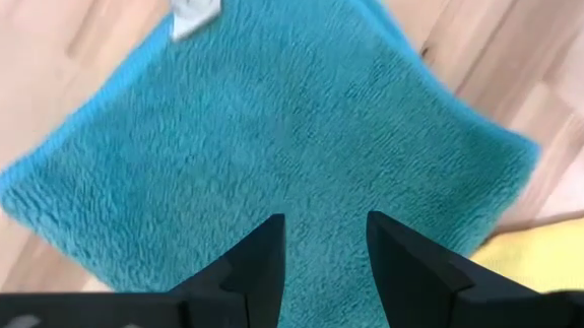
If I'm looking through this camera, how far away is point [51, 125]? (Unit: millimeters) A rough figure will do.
~133 mm.
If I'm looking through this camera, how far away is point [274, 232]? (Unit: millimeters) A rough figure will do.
~88 mm.
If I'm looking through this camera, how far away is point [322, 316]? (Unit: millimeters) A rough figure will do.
~154 mm.
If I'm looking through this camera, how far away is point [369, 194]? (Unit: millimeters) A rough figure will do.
~150 mm.
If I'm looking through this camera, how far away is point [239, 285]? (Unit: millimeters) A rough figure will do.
~60 mm.
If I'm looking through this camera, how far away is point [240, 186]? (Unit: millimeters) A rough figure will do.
~141 mm.
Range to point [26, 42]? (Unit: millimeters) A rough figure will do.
~128 mm.
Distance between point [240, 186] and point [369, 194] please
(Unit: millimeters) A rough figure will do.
~58 mm.
